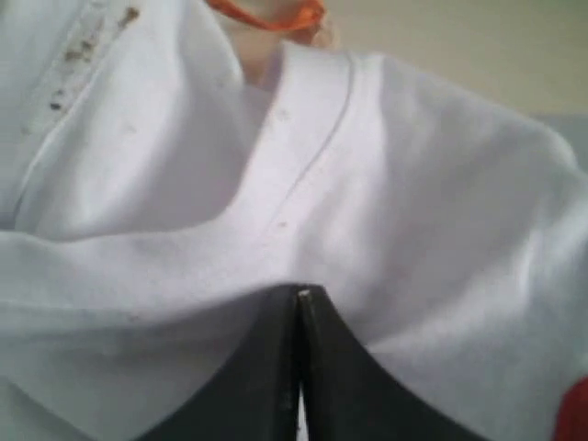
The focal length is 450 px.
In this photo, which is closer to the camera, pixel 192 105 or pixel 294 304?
pixel 294 304

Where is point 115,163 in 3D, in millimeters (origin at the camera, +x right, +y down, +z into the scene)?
(-53, -11, 137)

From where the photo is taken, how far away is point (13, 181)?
0.13 metres

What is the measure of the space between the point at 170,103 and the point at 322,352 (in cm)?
10.0

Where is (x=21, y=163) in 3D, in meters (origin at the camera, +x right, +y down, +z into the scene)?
(-0.078, -0.010, 0.131)

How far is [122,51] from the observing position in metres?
0.15

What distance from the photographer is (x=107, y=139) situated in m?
0.14

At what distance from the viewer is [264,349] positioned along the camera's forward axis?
3.34 inches

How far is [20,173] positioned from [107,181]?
2.3 centimetres

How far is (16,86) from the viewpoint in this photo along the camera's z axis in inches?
5.47

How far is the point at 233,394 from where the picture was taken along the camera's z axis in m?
0.07

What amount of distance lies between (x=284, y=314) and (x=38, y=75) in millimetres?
108

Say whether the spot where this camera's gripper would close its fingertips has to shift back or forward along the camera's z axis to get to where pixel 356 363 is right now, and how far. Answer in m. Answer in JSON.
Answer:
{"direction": "back", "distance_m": 0.040}

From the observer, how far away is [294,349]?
0.09 m

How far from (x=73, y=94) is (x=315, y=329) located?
10.4 centimetres

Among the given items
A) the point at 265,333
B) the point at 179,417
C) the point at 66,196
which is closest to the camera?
the point at 179,417

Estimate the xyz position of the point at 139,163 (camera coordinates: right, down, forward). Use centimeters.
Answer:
(-4.7, -1.1, 14.0)

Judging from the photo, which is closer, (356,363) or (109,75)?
(356,363)

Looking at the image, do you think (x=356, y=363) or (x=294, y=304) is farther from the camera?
(x=294, y=304)

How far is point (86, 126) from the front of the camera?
137 mm

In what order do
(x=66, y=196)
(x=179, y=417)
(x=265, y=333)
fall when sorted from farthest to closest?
(x=66, y=196) → (x=265, y=333) → (x=179, y=417)

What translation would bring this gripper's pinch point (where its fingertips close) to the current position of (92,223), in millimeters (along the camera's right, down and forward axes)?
(-59, -25, 10)

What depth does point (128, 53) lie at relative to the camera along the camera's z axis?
14.7cm

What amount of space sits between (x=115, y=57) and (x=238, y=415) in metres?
0.12

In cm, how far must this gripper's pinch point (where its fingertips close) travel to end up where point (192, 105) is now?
7.8

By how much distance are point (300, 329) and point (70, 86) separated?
0.339 ft
